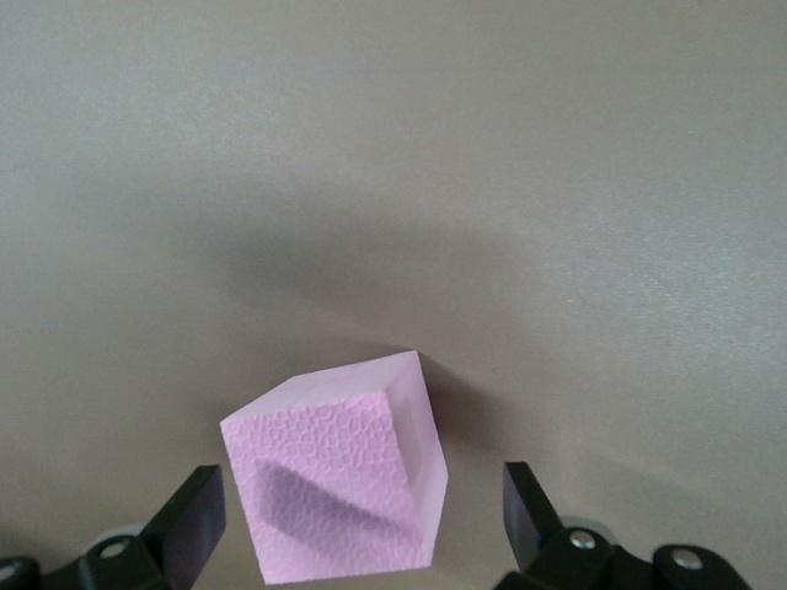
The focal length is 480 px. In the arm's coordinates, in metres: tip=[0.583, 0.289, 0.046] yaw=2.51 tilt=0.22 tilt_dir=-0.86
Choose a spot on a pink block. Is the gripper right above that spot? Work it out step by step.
Pink block: at (338, 493)
Where the gripper would land: (365, 470)
Gap right in the image ≈ -0.006 m
Gap up in the image ≈ -0.004 m
Image right, in the arm's axes = (cos(yaw), sin(yaw)) = (cos(2.51), sin(2.51)) = (-0.807, 0.590)
Image up, in the arm's axes = (-sin(yaw), cos(yaw)) = (-0.590, -0.807)
Move = gap right × image right + gap up × image up = -0.006 × (-0.807, 0.590) + (-0.004) × (-0.590, -0.807) = (0.007, 0.000) m
New position = tip + move = (0.583, 0.289) + (0.007, 0.000) = (0.590, 0.289) m
Length of the move = √(0.007² + 0.000²) = 0.007 m
Lined up (within 0.02 m)? 0.007 < 0.02, so yes
